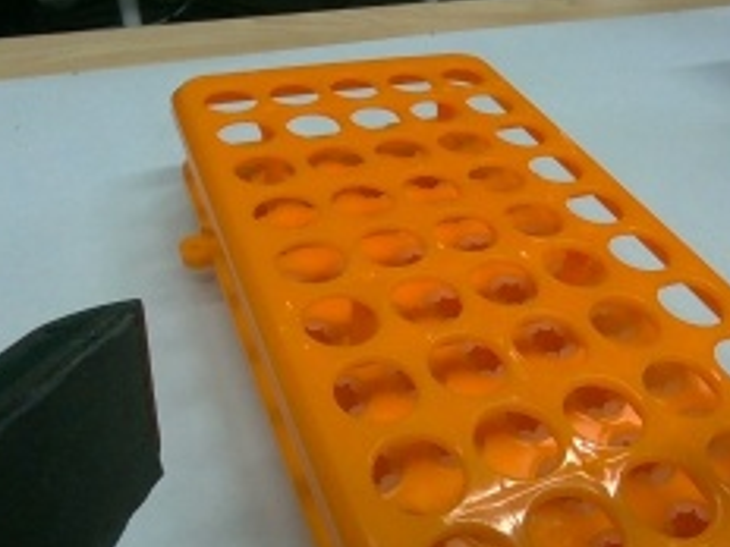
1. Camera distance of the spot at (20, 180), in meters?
Close to 0.284 m.
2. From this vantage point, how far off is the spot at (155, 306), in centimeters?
The camera is 23.4 cm from the spot at (155, 306).
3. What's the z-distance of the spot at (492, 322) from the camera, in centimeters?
Looks like 16.6 cm.
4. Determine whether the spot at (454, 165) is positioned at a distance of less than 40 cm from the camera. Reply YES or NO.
YES
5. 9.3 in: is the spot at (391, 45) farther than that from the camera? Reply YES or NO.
YES
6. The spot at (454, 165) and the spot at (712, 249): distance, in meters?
I get 0.130 m.
